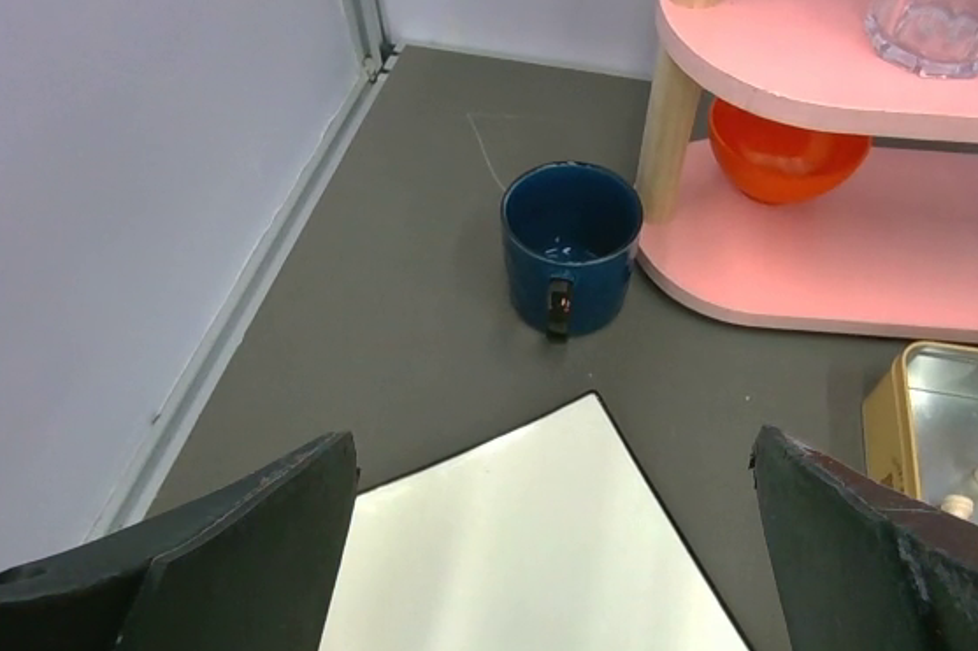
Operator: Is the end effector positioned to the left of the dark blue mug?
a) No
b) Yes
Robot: b)
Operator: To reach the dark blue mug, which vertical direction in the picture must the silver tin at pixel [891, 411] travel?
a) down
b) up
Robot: b)
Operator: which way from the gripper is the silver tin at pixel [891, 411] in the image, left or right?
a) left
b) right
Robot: b)
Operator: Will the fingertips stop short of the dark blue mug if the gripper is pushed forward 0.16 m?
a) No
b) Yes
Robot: b)
